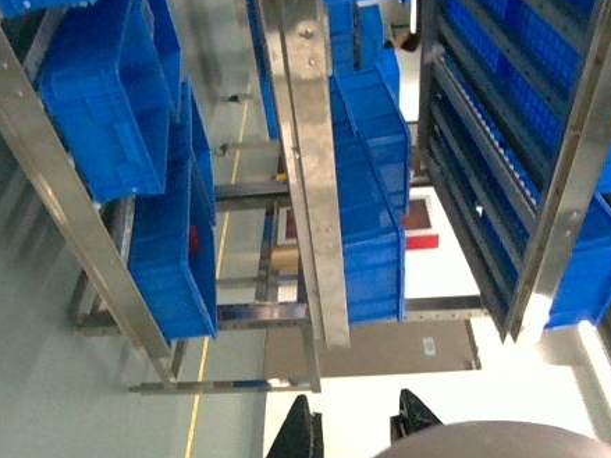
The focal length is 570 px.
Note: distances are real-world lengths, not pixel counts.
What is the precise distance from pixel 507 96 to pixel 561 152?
0.379 m

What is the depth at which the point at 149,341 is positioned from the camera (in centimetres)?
162.7

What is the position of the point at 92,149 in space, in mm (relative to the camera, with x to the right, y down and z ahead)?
(-467, -172, 1243)

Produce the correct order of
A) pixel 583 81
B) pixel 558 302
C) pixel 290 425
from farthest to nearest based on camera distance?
pixel 558 302 → pixel 583 81 → pixel 290 425

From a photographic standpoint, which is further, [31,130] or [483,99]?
[483,99]

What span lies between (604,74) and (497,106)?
49.1cm

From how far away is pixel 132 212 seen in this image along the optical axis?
1.608 metres

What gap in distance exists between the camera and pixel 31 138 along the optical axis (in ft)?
3.701

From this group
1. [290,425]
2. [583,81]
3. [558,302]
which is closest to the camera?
[290,425]

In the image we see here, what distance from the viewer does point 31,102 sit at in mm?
1075

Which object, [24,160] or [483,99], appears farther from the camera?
[483,99]

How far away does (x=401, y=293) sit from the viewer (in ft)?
4.853

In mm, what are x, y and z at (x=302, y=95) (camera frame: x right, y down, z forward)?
(-6, -241, 1046)

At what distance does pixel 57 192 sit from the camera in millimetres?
1221

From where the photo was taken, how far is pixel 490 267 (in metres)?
1.726

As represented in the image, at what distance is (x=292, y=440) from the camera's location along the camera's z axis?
90 mm

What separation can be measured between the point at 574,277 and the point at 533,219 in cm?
20.6

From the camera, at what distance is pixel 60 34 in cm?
124.8

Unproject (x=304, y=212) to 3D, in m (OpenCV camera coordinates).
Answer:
(-0.005, -0.035, 1.261)

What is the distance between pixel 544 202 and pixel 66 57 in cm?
106.2

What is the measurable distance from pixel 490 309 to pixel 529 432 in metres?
1.691

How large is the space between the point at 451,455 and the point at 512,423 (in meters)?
0.012

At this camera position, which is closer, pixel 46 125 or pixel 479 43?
pixel 46 125
